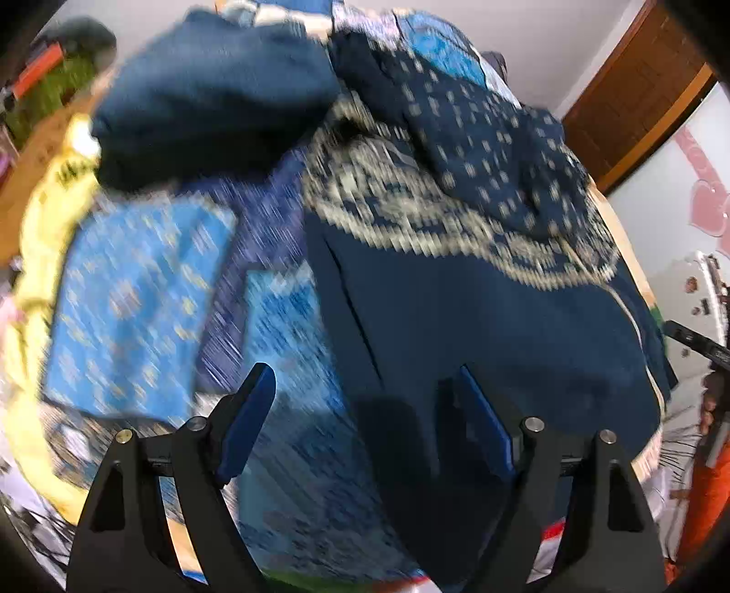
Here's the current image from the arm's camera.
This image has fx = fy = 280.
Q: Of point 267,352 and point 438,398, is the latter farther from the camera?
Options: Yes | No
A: No
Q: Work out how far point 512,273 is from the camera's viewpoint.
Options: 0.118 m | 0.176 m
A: 0.176 m
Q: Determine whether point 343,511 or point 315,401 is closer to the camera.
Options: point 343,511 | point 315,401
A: point 343,511
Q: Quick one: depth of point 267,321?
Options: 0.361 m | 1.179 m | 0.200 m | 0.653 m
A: 0.200 m
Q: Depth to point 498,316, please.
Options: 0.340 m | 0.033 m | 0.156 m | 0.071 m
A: 0.156 m
